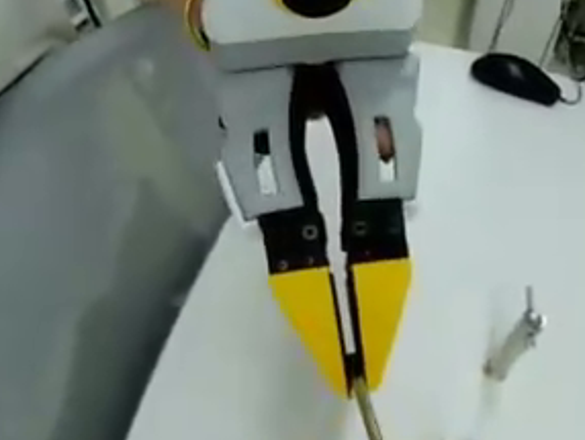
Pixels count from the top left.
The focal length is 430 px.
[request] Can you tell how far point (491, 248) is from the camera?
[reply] 29.4 cm
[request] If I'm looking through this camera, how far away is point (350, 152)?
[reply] 16.2 cm
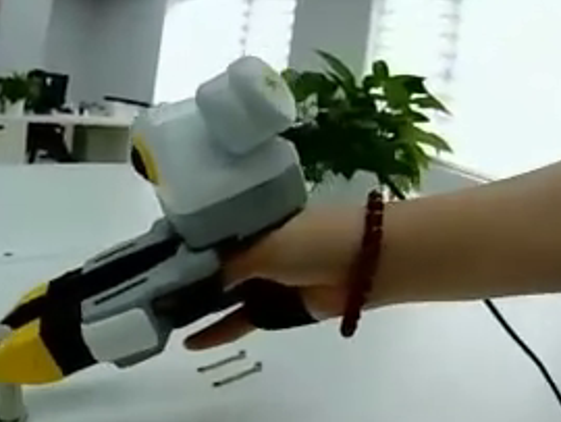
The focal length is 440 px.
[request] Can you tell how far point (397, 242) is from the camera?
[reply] 19.5 cm
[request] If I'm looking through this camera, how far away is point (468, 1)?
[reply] 226.3 cm
